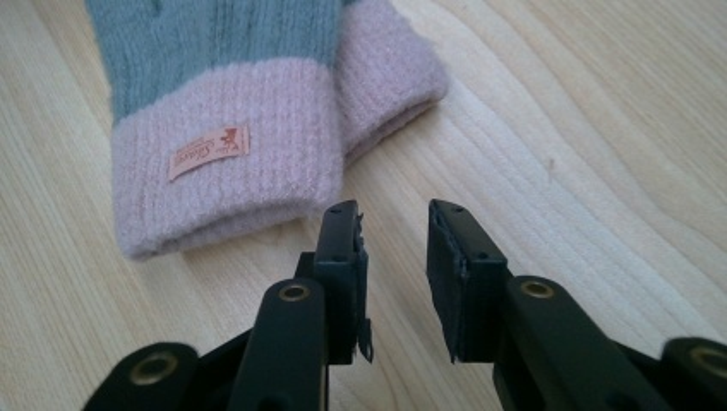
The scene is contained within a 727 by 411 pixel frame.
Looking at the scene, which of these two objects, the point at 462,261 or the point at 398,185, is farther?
the point at 398,185

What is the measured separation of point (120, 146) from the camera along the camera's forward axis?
0.436 ft

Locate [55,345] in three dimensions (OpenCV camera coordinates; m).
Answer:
(-0.116, 0.053, 0.140)

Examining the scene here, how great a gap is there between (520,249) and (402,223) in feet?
0.146

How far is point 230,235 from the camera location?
0.133 metres

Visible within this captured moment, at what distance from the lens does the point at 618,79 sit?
148 mm

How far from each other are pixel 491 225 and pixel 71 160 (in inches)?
6.86

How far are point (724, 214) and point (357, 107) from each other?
0.458ft

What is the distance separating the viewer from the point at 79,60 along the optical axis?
0.546 feet

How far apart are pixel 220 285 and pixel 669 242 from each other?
0.546ft

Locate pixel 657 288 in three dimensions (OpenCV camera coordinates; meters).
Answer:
(0.105, 0.030, 0.132)

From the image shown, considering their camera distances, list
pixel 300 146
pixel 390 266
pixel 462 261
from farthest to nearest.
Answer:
pixel 390 266, pixel 300 146, pixel 462 261

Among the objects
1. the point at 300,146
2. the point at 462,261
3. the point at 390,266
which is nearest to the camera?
the point at 462,261

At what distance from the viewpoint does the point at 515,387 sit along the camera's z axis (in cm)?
6.6

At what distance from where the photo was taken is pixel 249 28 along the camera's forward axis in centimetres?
13.8

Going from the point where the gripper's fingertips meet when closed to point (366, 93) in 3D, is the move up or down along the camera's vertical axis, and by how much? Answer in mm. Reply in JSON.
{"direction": "up", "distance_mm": 47}

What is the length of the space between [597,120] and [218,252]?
0.512ft

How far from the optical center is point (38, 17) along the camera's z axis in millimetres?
173

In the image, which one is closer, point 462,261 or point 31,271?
point 462,261

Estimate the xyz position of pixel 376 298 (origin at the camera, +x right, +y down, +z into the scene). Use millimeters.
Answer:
(5, 34, 137)

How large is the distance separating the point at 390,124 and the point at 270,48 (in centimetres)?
5.1

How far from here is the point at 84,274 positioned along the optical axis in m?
0.145

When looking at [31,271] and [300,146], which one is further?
[31,271]

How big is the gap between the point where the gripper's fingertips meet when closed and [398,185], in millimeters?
36

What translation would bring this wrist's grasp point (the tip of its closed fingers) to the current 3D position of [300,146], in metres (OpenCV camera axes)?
(-0.028, -0.025, 0.005)

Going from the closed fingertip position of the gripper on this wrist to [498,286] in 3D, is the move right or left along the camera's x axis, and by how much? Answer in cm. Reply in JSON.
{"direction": "right", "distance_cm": 1.7}

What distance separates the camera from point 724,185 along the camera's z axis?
13.7 centimetres
